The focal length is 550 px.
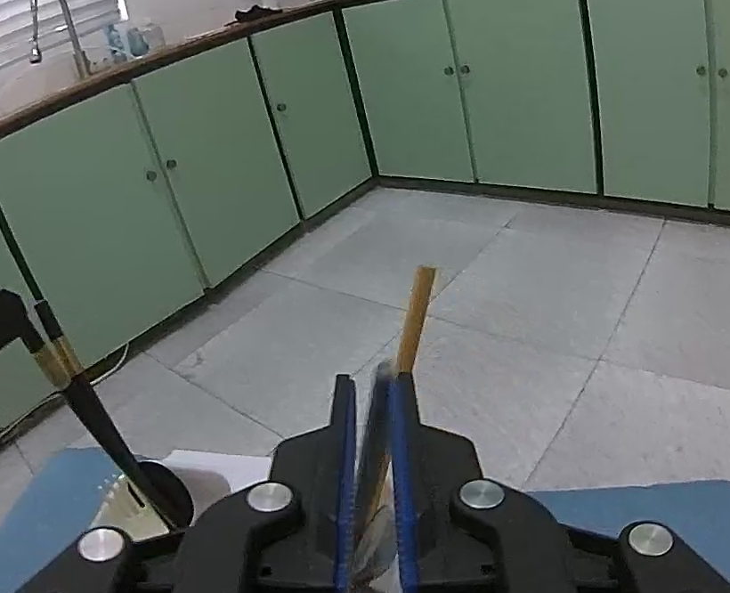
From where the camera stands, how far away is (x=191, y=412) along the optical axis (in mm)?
1277

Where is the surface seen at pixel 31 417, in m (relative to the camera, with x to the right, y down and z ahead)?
(-0.946, 0.363, 1.327)

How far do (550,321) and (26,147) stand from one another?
1.381 m

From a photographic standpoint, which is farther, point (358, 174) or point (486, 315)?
point (358, 174)

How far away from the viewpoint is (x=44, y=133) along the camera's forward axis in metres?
1.186

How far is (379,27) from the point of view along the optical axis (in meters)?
1.771

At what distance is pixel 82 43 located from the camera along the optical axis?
1.641 metres

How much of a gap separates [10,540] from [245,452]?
0.770m

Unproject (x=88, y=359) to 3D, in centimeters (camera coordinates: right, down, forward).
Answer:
(-79.1, 19.3, 142.5)

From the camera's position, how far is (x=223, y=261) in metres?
1.700

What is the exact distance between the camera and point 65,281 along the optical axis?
4.343 feet

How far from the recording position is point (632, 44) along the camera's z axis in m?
1.266

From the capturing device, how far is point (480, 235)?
1691 mm

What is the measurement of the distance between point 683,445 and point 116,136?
1527 millimetres

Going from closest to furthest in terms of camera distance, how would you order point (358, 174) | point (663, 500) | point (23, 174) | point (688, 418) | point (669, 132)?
point (663, 500) → point (688, 418) → point (23, 174) → point (669, 132) → point (358, 174)

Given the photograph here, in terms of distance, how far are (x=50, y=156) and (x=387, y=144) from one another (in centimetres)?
127.7

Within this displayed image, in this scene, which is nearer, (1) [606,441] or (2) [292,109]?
(1) [606,441]

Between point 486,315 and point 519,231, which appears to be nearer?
point 486,315

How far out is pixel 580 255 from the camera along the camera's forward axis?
4.813 ft

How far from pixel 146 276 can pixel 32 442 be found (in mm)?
592

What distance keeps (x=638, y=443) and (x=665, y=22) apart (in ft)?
3.525

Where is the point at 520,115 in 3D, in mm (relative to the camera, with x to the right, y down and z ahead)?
(501, -576, 1639)

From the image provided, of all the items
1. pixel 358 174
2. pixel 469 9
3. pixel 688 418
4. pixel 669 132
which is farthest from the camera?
pixel 358 174
